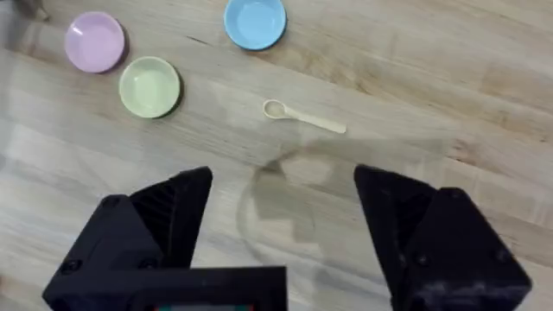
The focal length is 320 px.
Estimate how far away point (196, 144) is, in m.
0.41
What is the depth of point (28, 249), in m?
0.42
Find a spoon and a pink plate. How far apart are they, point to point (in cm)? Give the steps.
Spoon: at (302, 117), depth ≈ 40.8 cm
Pink plate: at (96, 41), depth ≈ 41.6 cm
Gap in the image plane ≈ 29.0 cm
Depth gap = 41.6 - 40.8 = 0.8 cm
Distance = √(gap in the image plane² + depth gap²) = √(29.0² + 0.8²) = 29.0 cm
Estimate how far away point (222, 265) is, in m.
0.41
